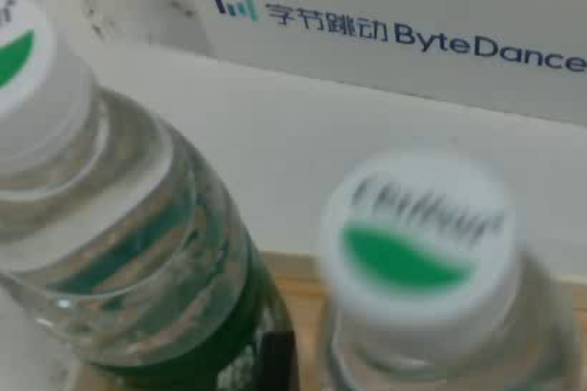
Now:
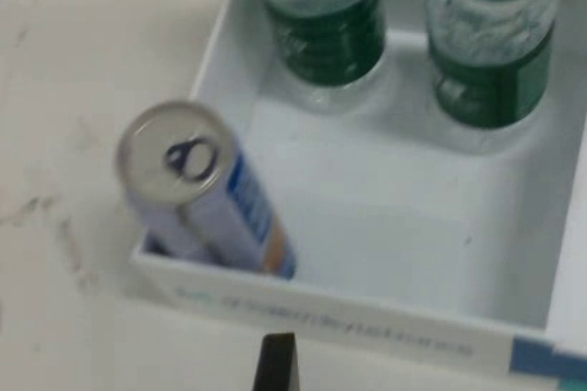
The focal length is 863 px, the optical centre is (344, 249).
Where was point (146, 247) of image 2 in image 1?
out of view
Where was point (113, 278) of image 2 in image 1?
[135, 24]
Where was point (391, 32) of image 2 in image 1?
out of view
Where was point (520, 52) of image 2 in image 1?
out of view
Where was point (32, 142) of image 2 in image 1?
out of view
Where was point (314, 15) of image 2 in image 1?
out of view
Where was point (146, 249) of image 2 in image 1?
out of view
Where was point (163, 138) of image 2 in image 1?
out of view
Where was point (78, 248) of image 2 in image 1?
out of view
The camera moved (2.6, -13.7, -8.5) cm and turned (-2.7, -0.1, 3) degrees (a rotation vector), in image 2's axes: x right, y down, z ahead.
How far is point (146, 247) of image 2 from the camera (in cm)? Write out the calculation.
Same point in image 1: out of view, so can't triangulate
Depth by eye ≈ 40.5 cm
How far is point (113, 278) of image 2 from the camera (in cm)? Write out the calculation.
Same point in image 1: (135, 24)
Lens distortion: small
With the camera's turn undone = (135, 24) rotated by (2.7, 0.1, -3) degrees = (121, -8)
Disparity in y = -8 − 278 = -286 px
Pixels from centre = -8 − 249 = -257 px
Depth = (focal length × move down − pixels from centre × move ahead) ÷ disparity = (863 × (-13.7) − (-257) × (-8.5)) ÷ (-286) = (-11823.1 − 2184.5) ÷ (-286) = -14007.6 ÷ (-286) = 49.0 cm
